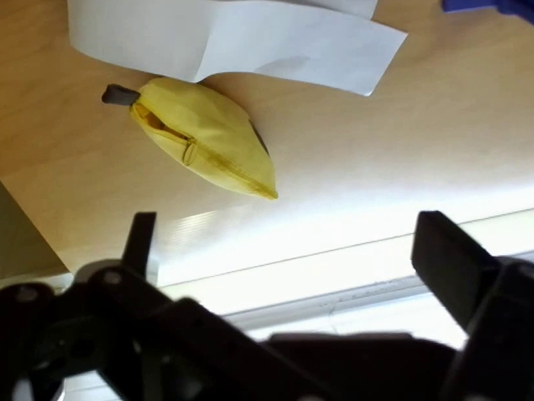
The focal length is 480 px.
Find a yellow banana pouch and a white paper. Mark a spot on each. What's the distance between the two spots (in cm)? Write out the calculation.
Yellow banana pouch: at (210, 133), depth ≈ 45.3 cm
White paper: at (294, 39), depth ≈ 45.6 cm
Offset in the image plane ≈ 12.1 cm
Depth offset = 45.6 - 45.3 = 0.3 cm
Total distance = sqrt(offset in the image plane^2 + depth offset^2) = sqrt(12.1^2 + 0.3^2) = 12.1 cm
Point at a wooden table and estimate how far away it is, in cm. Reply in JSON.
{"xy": [40, 147], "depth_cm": 52.7}
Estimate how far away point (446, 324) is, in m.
0.584
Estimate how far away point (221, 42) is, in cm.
45.0
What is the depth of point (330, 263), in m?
0.694
